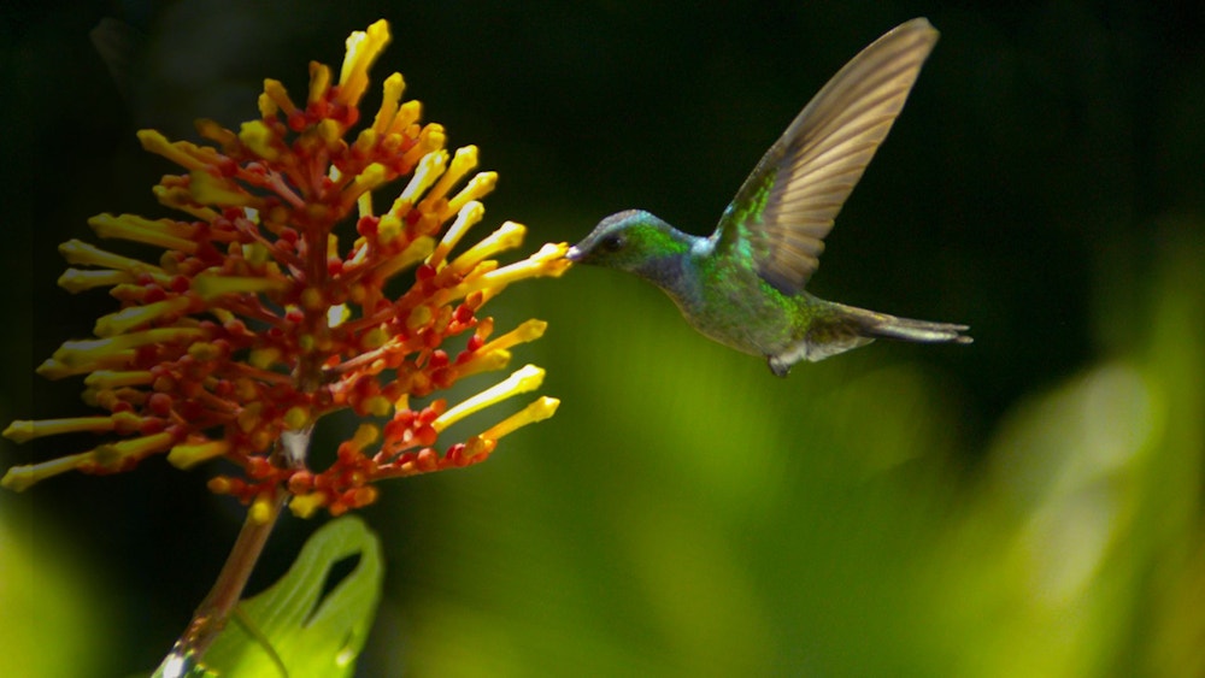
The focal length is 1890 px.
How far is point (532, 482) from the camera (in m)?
0.394
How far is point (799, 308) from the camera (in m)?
0.356
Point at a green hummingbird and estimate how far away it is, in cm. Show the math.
Location: (783, 224)
Edge pixels: (697, 329), (935, 33)
Size in pixels = sqrt((935 - 697)^2 + (329 - 33)^2) = 380 px
True size ≈ 6.8 cm
Distance = focal length * true size / size in pixels = 1890 * 6.8 / 380 = 33.8 cm
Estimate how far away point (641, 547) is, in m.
0.399
